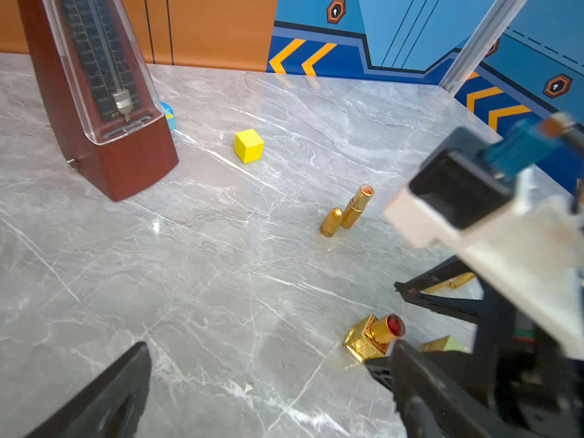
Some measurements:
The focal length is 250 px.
the gold bullet-shaped lipstick @ (358, 203) left-right relation to gripper - Right
the gold cap @ (331, 222) lateral side relative to the gripper - Right
forward gap from the gripper tips along the approach axis to the gold bullet-shaped lipstick @ (358, 203) - 19.8cm
